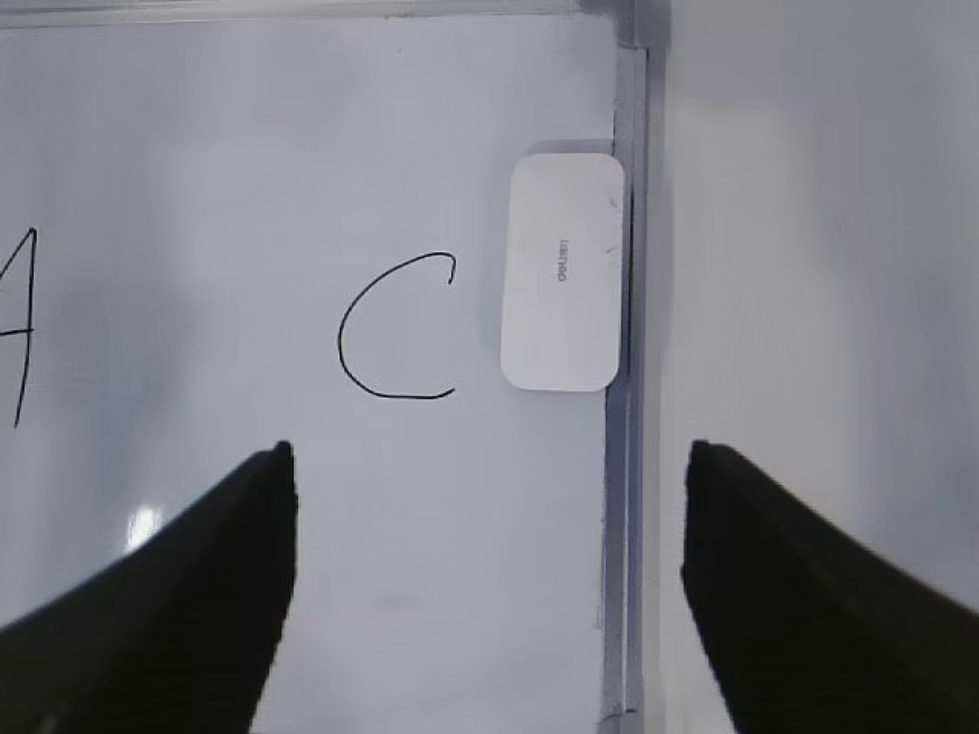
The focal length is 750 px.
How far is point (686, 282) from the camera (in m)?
0.421
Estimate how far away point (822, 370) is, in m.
0.402
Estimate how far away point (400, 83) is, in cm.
46.2
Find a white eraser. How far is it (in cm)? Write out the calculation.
Pixel: (562, 289)
Opposite edges: (558, 390), (568, 153)
Span in pixels = sqrt((568 - 558)^2 + (390 - 153)^2) = 237 px
True span: about 12.9 cm
Depth = focal length * true span / span in pixels = 750 * 12.9 / 237 = 40.8 cm
